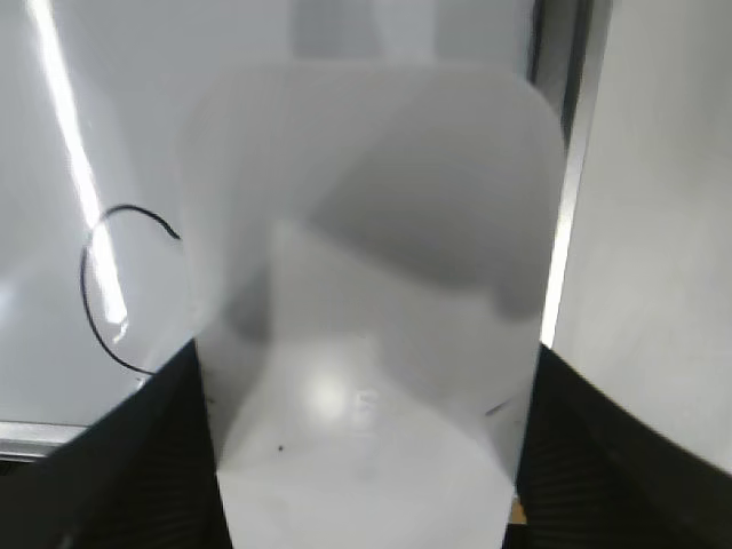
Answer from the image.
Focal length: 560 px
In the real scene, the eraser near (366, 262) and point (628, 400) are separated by 16.4 cm, point to point.
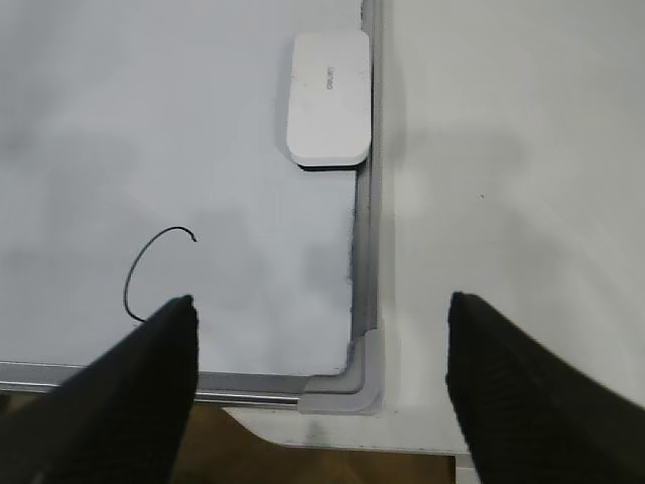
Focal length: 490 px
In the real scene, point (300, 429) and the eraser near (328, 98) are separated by 22.3 cm, point to point.
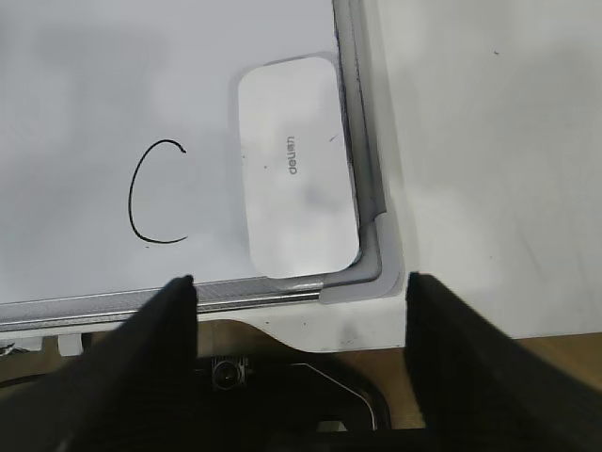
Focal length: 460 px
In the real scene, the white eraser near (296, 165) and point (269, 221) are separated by 3.5 cm, point to point.
